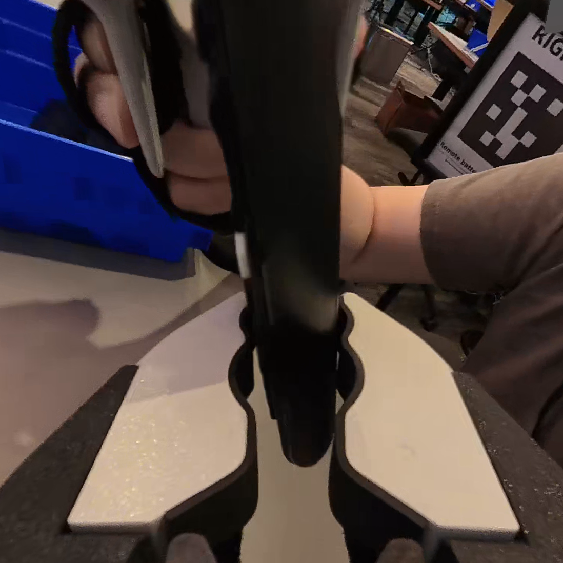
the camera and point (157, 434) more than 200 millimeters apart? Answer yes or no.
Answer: no
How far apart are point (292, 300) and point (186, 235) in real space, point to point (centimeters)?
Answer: 30.6 centimeters
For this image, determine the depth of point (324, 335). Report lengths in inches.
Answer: 3.9 inches
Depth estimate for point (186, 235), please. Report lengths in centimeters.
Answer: 37.8 centimeters
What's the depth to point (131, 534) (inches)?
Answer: 2.3 inches
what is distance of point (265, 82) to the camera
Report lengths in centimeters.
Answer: 6.5 centimeters
